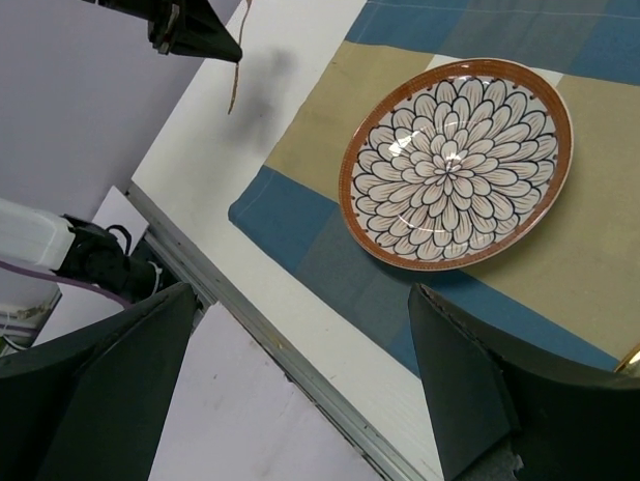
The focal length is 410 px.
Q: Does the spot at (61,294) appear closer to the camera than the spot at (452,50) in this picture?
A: No.
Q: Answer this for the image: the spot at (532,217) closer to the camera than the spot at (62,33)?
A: Yes.
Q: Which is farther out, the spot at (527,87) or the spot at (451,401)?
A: The spot at (527,87).
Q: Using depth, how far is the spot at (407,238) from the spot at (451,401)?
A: 27.9 centimetres.
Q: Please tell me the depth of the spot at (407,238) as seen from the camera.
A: 37.6 centimetres.
